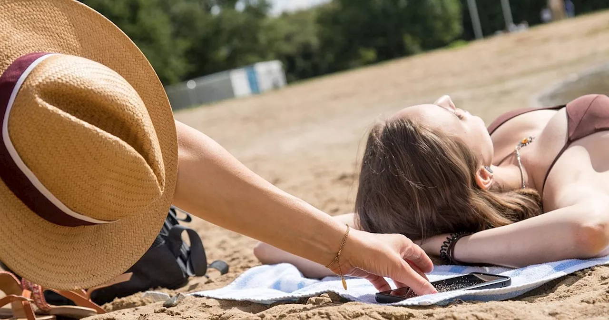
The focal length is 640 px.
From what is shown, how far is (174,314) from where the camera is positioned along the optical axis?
2.60 meters

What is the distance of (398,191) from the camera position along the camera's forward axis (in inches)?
110

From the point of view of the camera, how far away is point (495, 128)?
11.2 ft

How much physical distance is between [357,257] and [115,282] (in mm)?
1515

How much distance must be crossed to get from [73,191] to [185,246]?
1611mm

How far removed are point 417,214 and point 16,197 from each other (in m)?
1.68

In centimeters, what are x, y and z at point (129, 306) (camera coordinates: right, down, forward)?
(-81, 68, 295)

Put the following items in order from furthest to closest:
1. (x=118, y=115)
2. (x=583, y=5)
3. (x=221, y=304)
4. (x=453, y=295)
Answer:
(x=583, y=5)
(x=221, y=304)
(x=453, y=295)
(x=118, y=115)

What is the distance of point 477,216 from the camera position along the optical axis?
2744 millimetres

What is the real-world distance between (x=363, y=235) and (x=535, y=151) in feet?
4.24

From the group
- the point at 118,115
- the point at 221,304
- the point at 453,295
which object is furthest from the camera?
the point at 221,304

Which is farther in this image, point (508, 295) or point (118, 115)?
point (508, 295)

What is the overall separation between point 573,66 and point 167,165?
426 inches

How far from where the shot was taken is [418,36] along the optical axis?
5047 cm

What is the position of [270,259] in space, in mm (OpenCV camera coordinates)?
(-178, 515, 3295)

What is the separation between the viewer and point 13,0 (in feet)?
5.90

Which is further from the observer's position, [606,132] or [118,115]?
[606,132]

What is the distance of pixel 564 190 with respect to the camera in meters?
2.65

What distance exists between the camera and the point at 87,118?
1.70m

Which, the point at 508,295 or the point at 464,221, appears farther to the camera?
the point at 464,221

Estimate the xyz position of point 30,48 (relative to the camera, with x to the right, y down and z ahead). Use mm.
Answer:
(-771, -314, 1792)

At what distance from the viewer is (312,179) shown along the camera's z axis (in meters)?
6.31

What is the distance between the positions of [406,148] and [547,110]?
1069 millimetres
